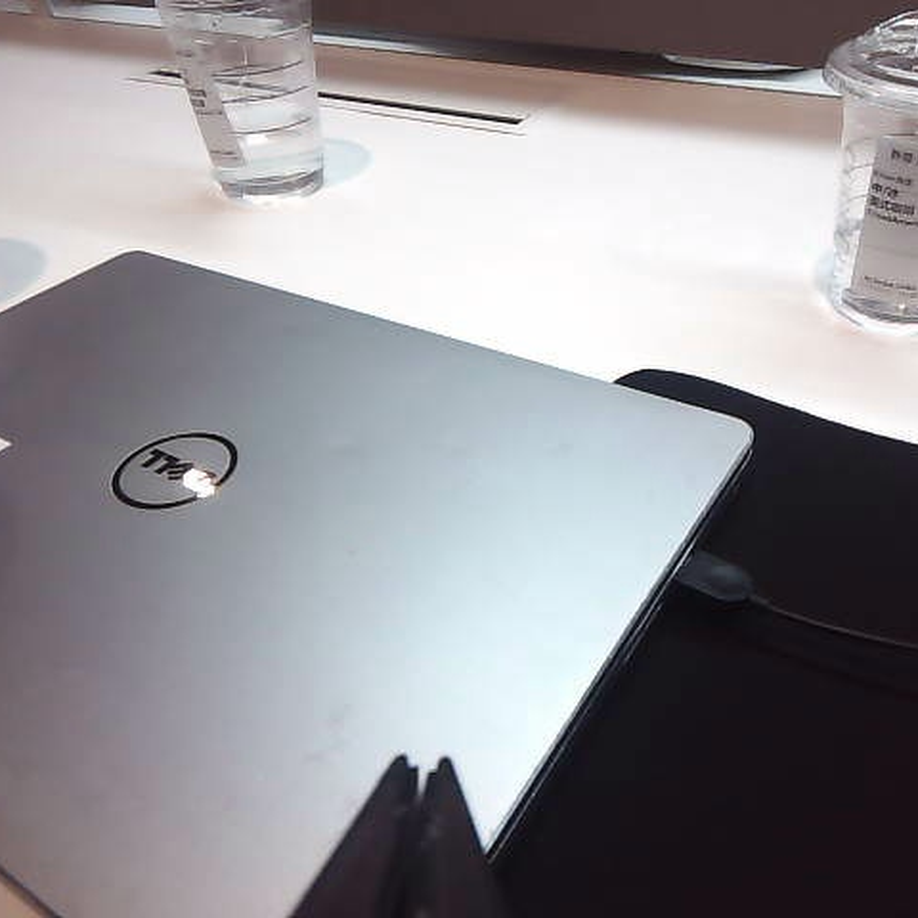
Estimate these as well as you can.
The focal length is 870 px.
Looking at this frame, how far are the fingertips from the laptop? (Unit: centimeters)
17.8

